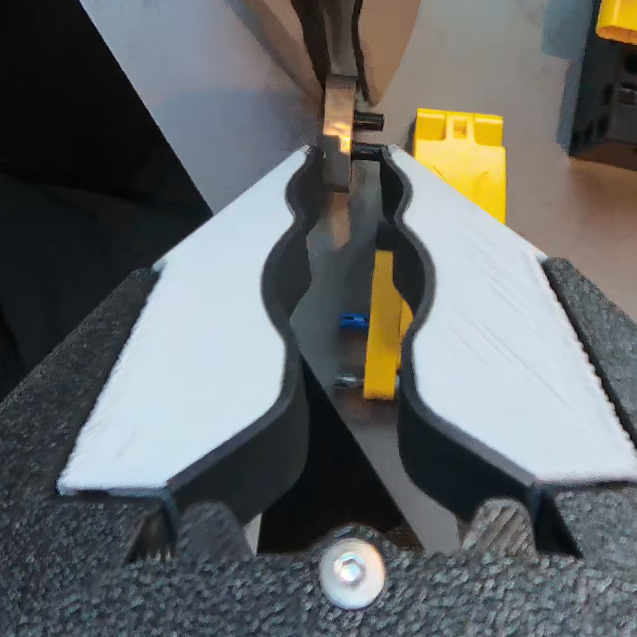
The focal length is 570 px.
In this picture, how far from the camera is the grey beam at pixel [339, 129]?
about 0.141 m

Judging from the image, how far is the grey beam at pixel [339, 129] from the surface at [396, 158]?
about 0.025 m

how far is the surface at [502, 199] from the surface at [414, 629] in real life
about 0.109 m

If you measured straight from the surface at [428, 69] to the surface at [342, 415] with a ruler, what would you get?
about 0.100 m

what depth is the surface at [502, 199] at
about 0.138 m

